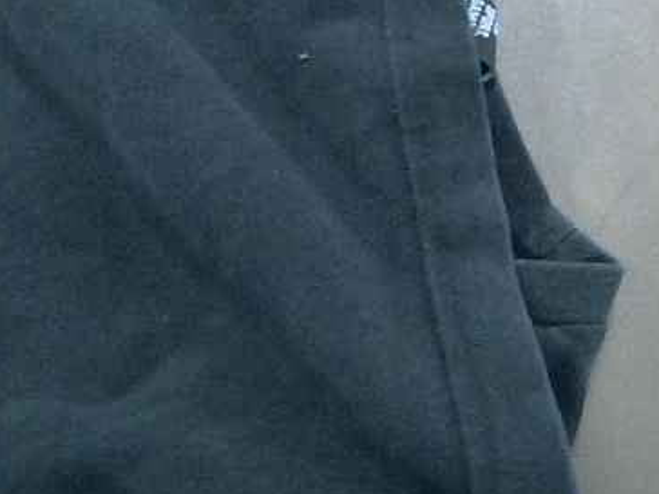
camera to the point at (361,438) distance pls
Measure in centimeters. Just the number.
=> 19.3
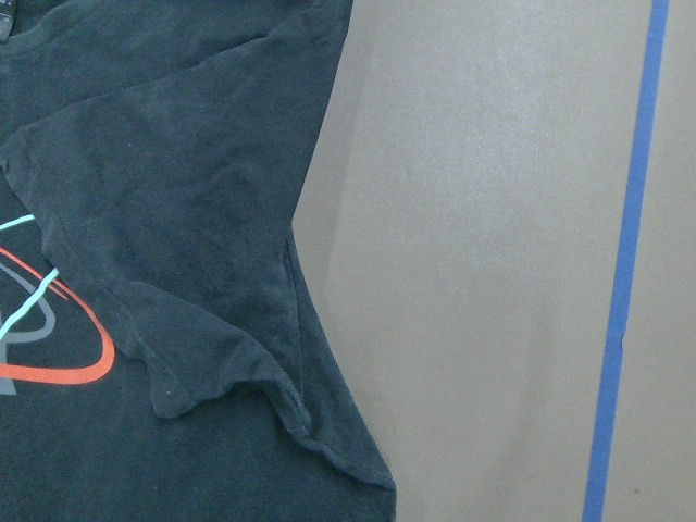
camera to the point at (631,183) distance pls
Measure in centimeters. Just the number.
=> 28.8
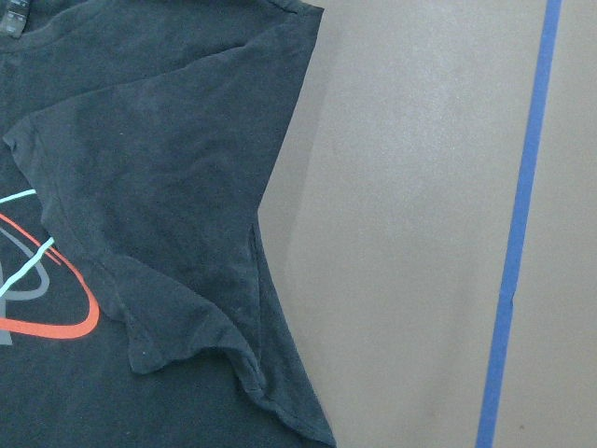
camera to the point at (304,292) distance pls
Measure in centimeters. Just the number.
=> 27.8
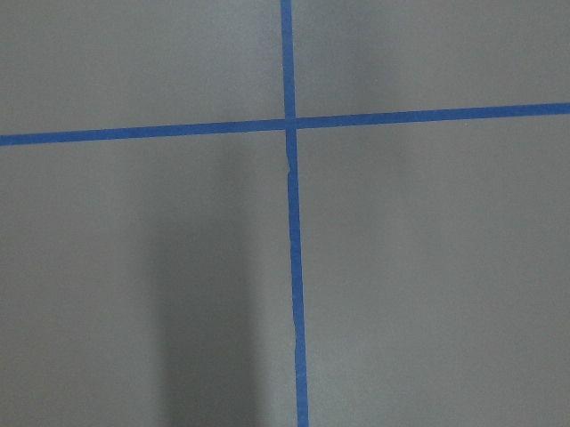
camera to the point at (361,374) distance pls
Measure in centimeters. Just the number.
=> 36.9
